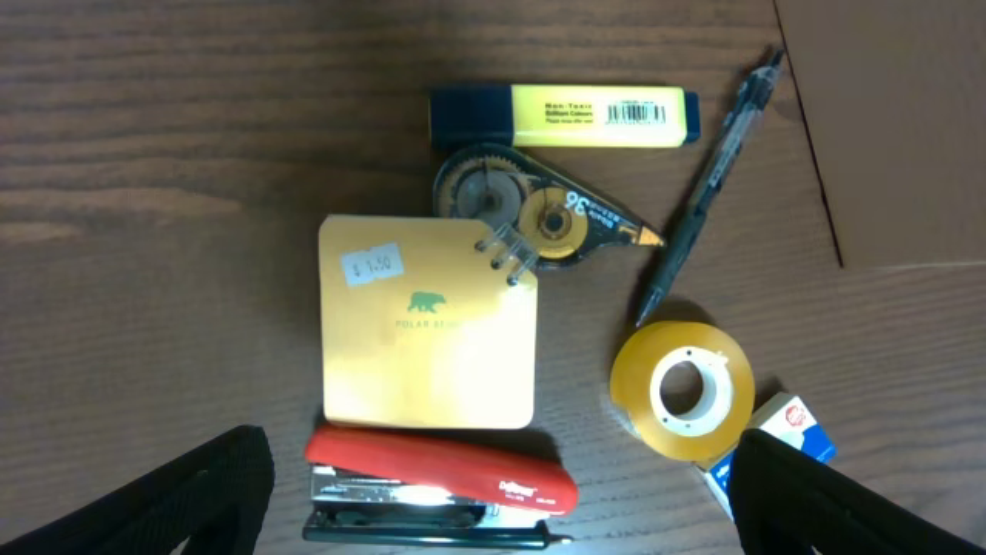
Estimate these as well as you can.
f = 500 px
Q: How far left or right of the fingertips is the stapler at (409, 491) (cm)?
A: 3.2cm left
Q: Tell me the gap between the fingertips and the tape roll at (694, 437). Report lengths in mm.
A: 134mm
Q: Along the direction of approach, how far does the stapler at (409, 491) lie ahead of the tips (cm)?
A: 6.0cm
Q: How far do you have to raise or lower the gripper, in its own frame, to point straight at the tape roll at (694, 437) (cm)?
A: 7.3cm down
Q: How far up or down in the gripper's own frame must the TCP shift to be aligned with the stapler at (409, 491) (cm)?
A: 8.0cm down
